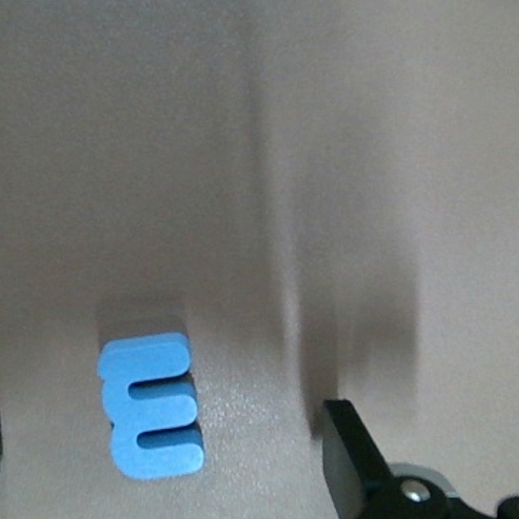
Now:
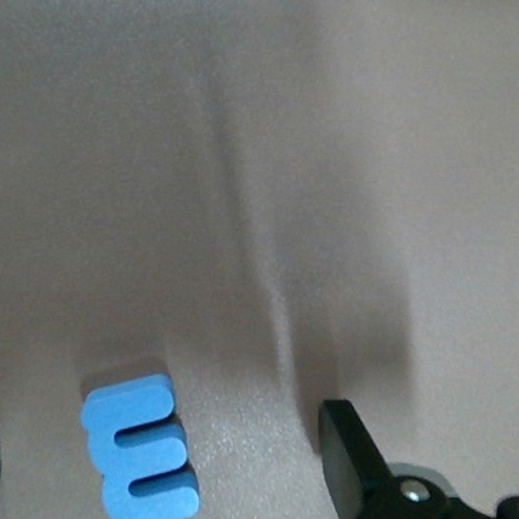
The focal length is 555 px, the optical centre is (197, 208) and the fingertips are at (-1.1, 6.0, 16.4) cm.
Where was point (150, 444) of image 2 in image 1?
[162, 399]
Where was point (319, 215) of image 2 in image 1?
[341, 195]
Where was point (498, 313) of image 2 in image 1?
[514, 309]
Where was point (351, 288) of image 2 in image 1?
[366, 269]
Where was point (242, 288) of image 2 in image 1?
[259, 260]
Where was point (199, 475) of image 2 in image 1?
[205, 434]
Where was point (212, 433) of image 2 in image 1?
[222, 395]
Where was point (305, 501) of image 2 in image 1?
[303, 468]
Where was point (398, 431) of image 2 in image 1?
[400, 413]
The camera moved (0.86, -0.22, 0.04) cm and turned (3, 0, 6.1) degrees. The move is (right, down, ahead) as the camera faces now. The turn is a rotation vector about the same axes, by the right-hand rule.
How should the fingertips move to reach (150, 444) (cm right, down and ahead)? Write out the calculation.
Match in image 1: (162, 399)
Lens distortion: small
With the camera's turn undone = (162, 399) rotated by (-3, 0, -6.1) degrees = (184, 435)
Shift in x = 184 - 150 = 34 px
Pixels from centre = 184 - 197 = -13 px
Depth = (focal length · move right - pixels from centre · move ahead) / shift = (555 · 0.86 - (-13) · 0.04) / 34 = (477.3 - (-0.52)) / 34 = 477.82 / 34 = 14.1 cm
Right of the camera = (x - centre x) · depth / focal length = (150 - 197) · 14.1 / 555 = -1.2 cm
Down from the camera = (y - centre y) · depth / focal length = (444 - 208) · 14.1 / 555 = 6.0 cm
Offset = (right, down, depth) - fingertips = (-1.2, 6.0, 14.1) - (-1.1, 6.0, 16.4) = (-0.1, 0.0, -2.3) cm
Would closing now pinch that exact spot? yes
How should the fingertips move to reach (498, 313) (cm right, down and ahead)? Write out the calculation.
Match in image 1: (514, 309)
Lens distortion: small
With the camera's turn undone = (514, 309) rotated by (-3, 0, -6.1) degrees = (528, 305)
Shift in x = 528 - 498 = 30 px
Pixels from centre = 528 - 197 = 331 px
Depth = (focal length · move right - pixels from centre · move ahead) / shift = (555 · 0.86 - 331 · 0.04) / 30 = (477.3 - 13.24) / 30 = 464.06 / 30 = 15.5 cm
Right of the camera = (x - centre x) · depth / focal length = (498 - 197) · 15.5 / 555 = 8.4 cm
Down from the camera = (y - centre y) · depth / focal length = (313 - 208) · 15.5 / 555 = 2.9 cm
Offset = (right, down, depth) - fingertips = (8.4, 2.9, 15.5) - (-1.1, 6.0, 16.4) = (9.5, -3.1, -0.9) cm
Would closing now pinch that exact spot? no
